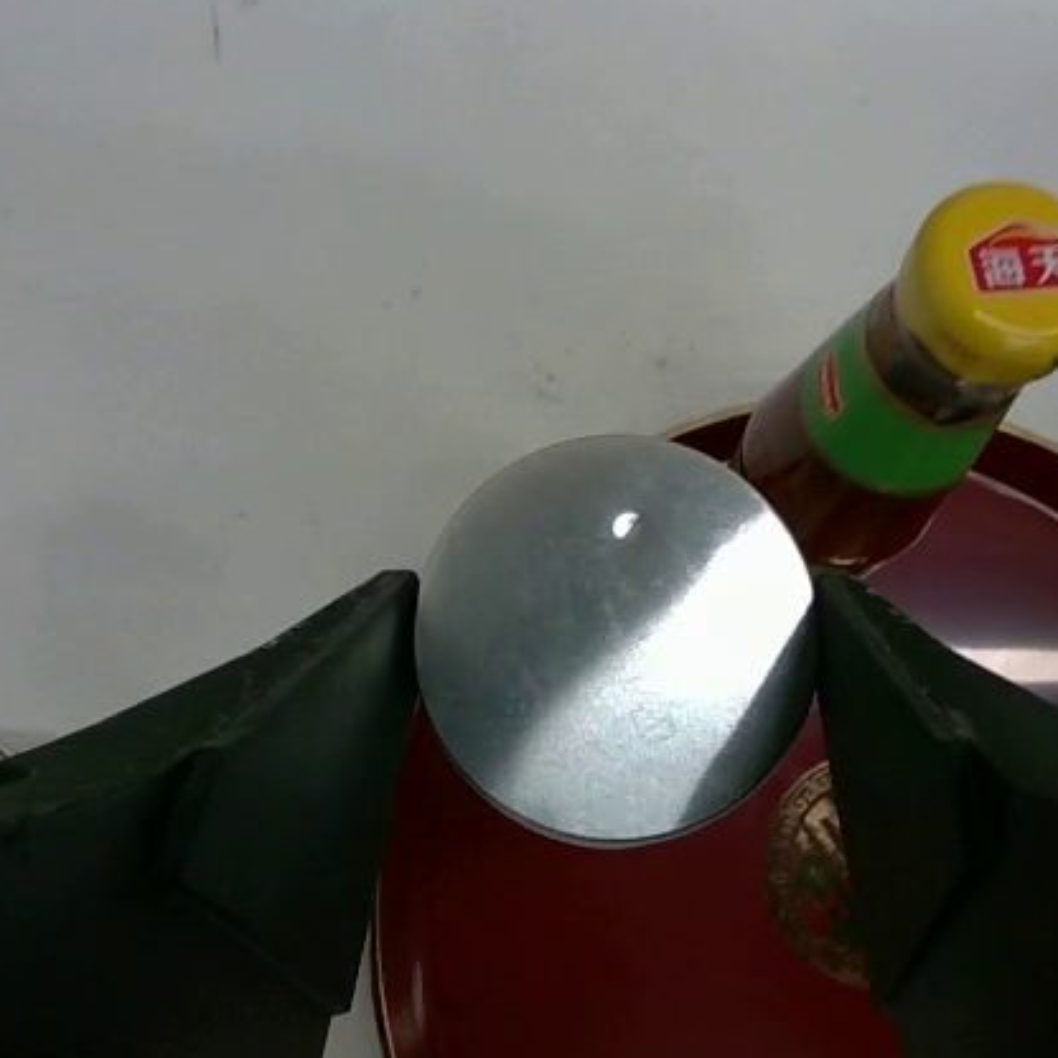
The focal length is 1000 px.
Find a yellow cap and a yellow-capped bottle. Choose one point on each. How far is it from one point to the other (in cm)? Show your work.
Yellow cap: at (1003, 293), depth ≈ 15.8 cm
Yellow-capped bottle: at (860, 441), depth ≈ 20.1 cm
Offset in the image plane ≈ 2.6 cm
Depth offset = 20.1 − 15.8 = 4.3 cm
Total distance = √(offset in the image plane² + depth offset²) = √(2.6² + 4.3²) = 5.0 cm
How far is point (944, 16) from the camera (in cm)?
41.7
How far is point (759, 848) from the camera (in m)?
0.310
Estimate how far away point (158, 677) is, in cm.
31.1
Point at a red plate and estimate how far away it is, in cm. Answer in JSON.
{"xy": [693, 957], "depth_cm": 30.0}
